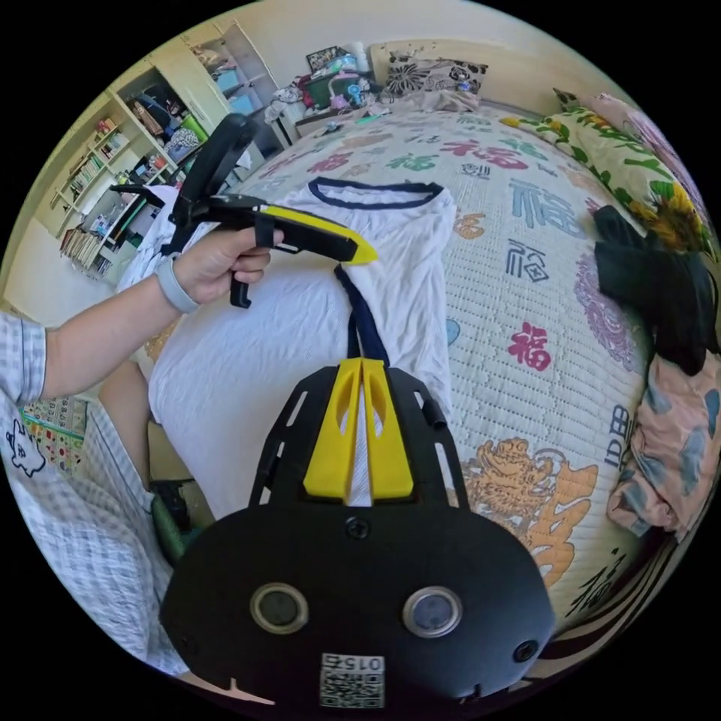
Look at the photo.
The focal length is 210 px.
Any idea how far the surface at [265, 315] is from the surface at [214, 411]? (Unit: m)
0.143 m
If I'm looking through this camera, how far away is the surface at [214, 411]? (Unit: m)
0.234 m
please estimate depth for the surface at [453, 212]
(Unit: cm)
23.0 cm
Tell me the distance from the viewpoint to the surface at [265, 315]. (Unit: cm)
25.2 cm
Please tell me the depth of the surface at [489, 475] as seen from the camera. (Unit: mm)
141 mm
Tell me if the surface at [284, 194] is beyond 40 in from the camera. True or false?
False
